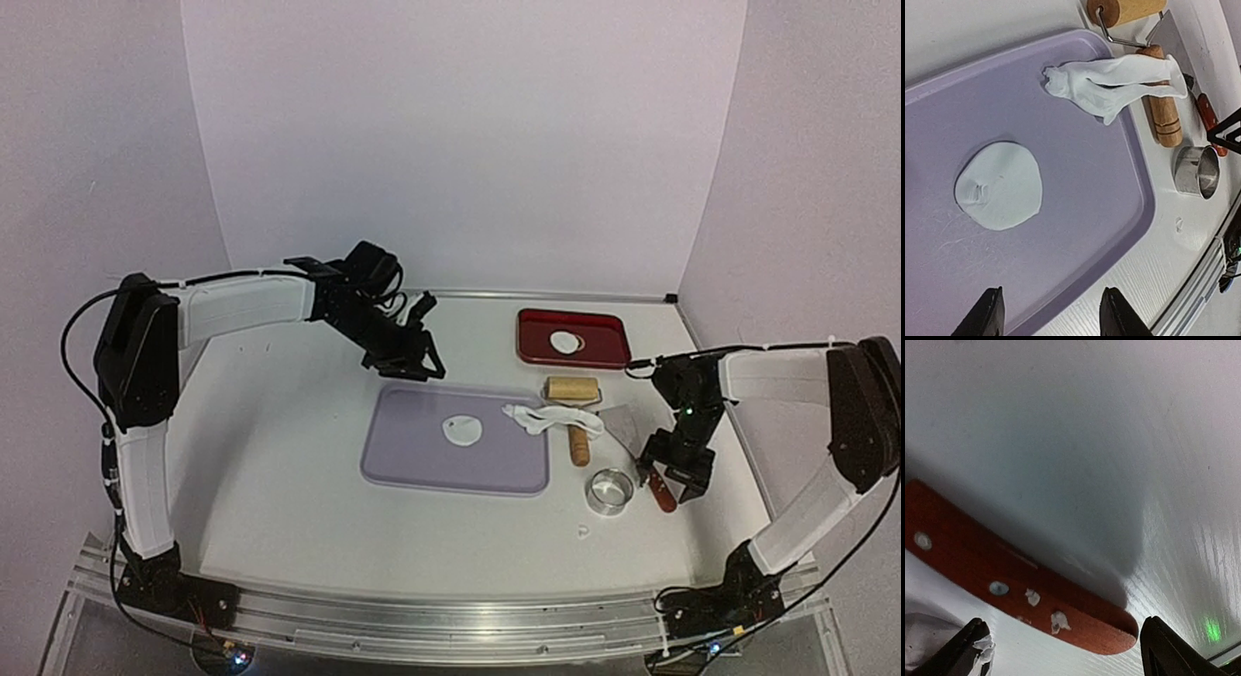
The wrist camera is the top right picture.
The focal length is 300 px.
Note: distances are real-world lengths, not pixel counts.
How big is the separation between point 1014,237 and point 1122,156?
13.6cm

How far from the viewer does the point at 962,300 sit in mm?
204

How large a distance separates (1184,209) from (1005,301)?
0.901ft

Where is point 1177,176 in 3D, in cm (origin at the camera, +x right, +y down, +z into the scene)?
(13.5, 1.2, 36.9)

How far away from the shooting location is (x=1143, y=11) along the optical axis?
0.871ft

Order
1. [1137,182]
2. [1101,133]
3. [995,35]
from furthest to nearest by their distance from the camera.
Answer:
[1137,182] > [1101,133] > [995,35]

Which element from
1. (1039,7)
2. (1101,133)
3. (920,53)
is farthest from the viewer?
(1101,133)

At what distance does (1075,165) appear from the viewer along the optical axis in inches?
10.36

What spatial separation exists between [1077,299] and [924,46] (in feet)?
0.862

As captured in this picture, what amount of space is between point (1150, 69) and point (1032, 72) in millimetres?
124

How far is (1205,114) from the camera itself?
400 mm

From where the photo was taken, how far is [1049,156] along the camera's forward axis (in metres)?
0.245

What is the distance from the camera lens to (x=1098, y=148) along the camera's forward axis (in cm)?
27.9

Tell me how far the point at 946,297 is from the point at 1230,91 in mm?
542

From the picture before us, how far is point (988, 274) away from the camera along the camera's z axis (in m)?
0.217

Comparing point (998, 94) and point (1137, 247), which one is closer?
point (998, 94)

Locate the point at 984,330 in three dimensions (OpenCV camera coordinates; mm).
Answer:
(-22, 43, 69)

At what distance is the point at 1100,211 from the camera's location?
28.6 centimetres

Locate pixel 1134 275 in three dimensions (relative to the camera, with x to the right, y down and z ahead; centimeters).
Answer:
(7.4, 12.8, 33.6)

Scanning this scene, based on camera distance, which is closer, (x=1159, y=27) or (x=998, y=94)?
(x=998, y=94)

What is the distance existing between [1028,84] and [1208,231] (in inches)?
15.45

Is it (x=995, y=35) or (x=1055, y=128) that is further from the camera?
(x=1055, y=128)

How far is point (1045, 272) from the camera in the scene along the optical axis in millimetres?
252
